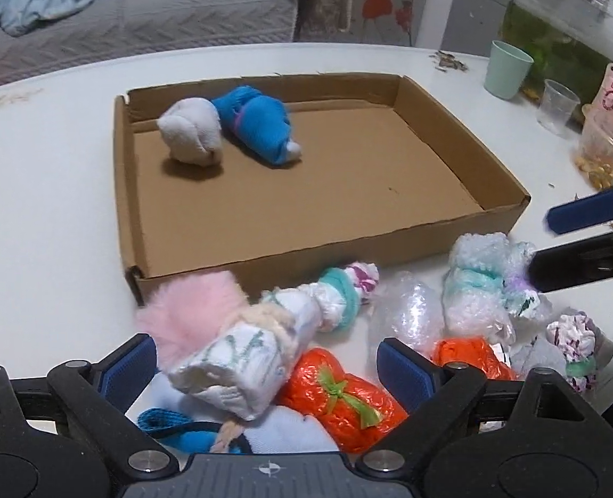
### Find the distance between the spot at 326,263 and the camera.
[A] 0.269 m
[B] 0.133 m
A

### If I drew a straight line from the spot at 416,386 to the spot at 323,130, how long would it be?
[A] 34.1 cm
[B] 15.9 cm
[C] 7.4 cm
A

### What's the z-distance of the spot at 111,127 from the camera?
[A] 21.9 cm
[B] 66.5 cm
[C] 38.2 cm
C

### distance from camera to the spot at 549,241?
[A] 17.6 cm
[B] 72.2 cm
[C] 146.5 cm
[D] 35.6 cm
D

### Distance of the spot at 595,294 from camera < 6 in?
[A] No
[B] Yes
A

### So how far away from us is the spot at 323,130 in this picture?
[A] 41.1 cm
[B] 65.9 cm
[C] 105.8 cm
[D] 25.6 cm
A

